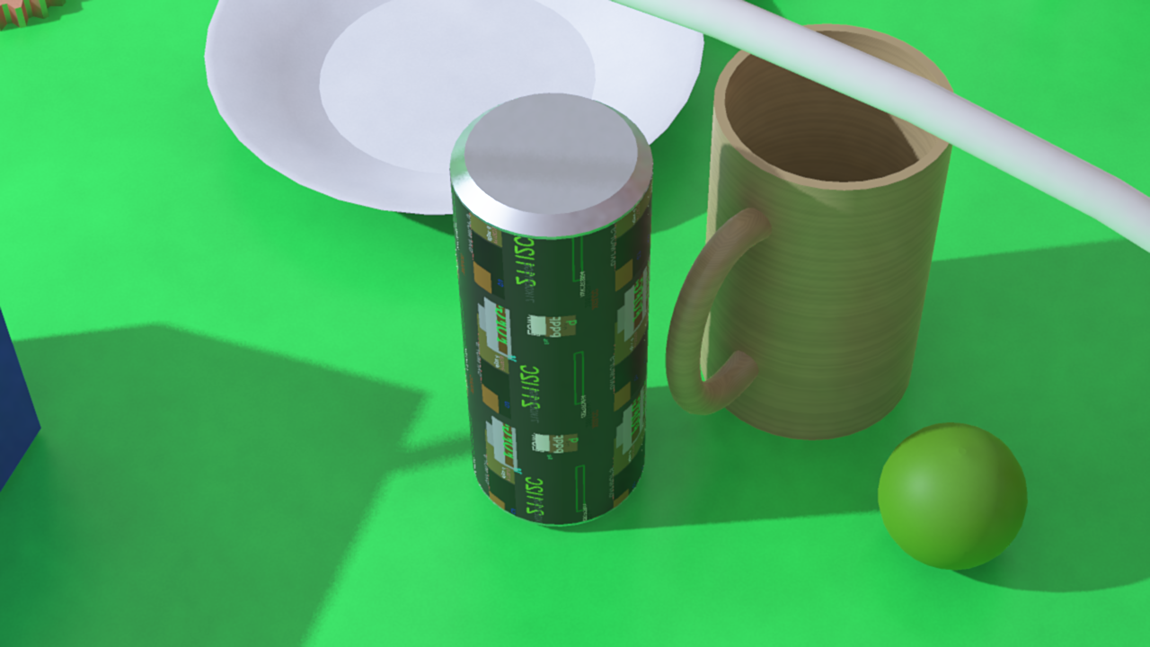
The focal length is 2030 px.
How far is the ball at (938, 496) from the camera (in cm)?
57.6
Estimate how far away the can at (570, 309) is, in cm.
55.1
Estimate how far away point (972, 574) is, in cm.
60.0
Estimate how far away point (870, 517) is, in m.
0.613
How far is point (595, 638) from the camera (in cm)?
58.6
